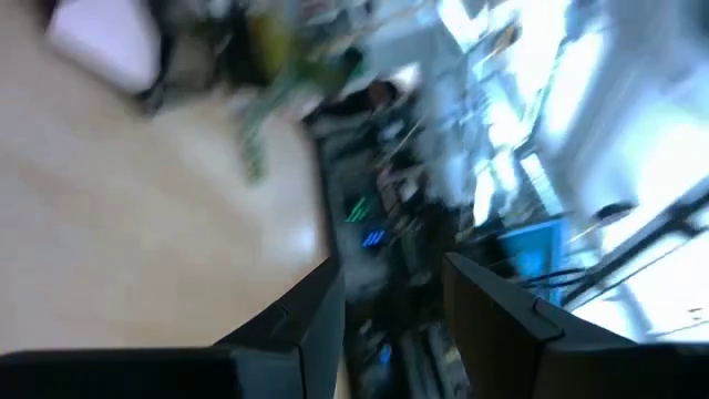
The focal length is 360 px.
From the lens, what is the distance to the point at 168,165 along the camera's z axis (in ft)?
0.829

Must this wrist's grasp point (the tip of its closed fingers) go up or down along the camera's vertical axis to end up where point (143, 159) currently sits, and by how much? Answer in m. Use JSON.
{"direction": "up", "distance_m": 0.047}

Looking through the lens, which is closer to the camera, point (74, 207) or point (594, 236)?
point (74, 207)

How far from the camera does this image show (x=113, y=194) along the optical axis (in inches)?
7.78

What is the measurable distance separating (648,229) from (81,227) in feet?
10.820

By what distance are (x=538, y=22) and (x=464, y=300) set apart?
3.122m

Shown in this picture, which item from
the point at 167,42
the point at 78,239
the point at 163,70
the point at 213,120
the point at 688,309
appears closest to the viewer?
the point at 78,239

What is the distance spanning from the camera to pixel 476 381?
8.2cm

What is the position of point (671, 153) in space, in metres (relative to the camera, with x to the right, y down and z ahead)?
(2.235, -0.352, 2.519)

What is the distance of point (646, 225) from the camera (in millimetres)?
2595

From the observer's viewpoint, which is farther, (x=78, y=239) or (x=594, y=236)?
(x=594, y=236)

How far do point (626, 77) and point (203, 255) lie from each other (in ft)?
10.551

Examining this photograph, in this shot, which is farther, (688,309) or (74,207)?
(688,309)

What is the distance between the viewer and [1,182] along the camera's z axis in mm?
144

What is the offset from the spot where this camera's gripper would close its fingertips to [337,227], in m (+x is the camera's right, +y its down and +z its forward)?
(-0.050, 0.030, 0.606)

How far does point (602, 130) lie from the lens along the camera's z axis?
270.5 cm

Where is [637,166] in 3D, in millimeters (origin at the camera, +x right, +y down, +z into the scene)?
(2081, -269, 2634)

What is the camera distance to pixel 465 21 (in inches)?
101.88

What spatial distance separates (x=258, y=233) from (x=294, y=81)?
0.182 m

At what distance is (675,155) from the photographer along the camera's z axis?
2.514m

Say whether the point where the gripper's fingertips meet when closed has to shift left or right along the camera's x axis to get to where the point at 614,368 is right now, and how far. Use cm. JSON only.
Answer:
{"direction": "right", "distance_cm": 2.1}

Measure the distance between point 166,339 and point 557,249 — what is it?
1.396m

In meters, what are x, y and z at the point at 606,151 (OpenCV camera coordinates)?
(1.912, -0.397, 2.724)

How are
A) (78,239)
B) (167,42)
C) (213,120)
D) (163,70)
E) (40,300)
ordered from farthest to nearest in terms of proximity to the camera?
1. (213,120)
2. (167,42)
3. (163,70)
4. (78,239)
5. (40,300)

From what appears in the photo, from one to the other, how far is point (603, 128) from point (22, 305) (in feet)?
10.861

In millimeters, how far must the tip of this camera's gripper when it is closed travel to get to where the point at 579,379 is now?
64

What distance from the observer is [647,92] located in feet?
8.283
